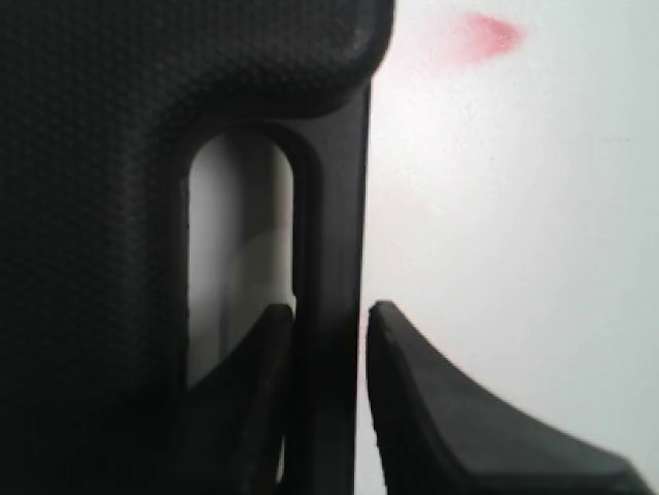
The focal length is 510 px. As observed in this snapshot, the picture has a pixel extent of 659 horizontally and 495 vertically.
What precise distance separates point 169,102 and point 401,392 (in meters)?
0.065

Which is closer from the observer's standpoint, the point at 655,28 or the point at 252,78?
the point at 252,78

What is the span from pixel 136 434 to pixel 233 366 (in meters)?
0.024

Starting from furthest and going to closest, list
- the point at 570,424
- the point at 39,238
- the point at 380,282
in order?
the point at 570,424
the point at 380,282
the point at 39,238

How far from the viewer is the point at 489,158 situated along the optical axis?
0.508 ft

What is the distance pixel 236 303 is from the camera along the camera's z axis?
139 millimetres

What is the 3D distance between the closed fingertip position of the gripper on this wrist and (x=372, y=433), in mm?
50

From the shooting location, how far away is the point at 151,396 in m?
0.082

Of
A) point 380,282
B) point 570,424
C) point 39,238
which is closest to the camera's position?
point 39,238

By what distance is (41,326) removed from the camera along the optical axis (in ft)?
0.251

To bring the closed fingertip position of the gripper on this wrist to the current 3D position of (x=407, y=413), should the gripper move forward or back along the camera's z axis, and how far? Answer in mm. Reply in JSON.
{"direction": "back", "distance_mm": 30}

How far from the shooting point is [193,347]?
5.46 inches

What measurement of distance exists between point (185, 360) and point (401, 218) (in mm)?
80

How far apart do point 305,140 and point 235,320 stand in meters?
0.064

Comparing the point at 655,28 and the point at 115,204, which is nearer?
the point at 115,204

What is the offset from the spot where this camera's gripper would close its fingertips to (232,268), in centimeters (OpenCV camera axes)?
(-2.8, -2.0, 1.8)

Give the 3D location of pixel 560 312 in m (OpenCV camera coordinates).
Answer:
(0.077, 0.029, 0.169)

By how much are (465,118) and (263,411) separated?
0.106 m

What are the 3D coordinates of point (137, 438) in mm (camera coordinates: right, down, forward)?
(-23, 26, 63)

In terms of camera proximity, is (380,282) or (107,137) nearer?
(107,137)

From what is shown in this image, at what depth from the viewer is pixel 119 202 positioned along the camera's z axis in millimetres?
77

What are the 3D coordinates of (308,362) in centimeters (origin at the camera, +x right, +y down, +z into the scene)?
(-0.4, 2.8, 10.5)

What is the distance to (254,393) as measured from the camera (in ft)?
0.271

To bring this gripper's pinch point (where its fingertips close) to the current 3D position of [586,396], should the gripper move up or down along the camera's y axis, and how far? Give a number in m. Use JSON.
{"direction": "down", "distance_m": 0.027}

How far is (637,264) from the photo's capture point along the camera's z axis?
17.5 centimetres

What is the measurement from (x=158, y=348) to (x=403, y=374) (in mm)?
43

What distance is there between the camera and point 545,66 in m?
0.156
